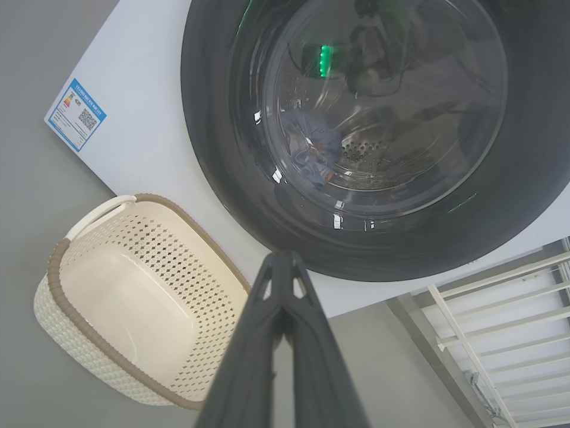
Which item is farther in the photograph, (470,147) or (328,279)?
(328,279)

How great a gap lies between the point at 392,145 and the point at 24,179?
1.757 ft

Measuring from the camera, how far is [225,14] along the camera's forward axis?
0.981ft

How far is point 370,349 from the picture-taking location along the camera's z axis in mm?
1046

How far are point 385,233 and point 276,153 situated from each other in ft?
0.626

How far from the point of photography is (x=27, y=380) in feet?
1.100

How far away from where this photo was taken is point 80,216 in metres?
0.468

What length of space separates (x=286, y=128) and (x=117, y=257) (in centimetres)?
35.2

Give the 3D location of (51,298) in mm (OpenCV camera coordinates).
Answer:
(-242, 88, 298)

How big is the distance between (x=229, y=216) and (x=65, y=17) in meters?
0.575

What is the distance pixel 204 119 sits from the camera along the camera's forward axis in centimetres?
36.3

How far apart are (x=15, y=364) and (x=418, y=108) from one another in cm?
57.1

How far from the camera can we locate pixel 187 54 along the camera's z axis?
12.85 inches

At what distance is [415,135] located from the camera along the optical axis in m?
0.361

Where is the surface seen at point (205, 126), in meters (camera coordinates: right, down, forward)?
(-0.102, -0.111, 0.368)

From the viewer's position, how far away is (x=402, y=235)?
1.287ft

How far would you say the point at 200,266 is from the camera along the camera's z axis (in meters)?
0.505

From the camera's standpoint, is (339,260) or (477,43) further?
(339,260)

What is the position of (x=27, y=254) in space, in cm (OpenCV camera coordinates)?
(-35.2, 5.5, 39.0)

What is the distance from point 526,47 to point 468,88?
0.061 meters
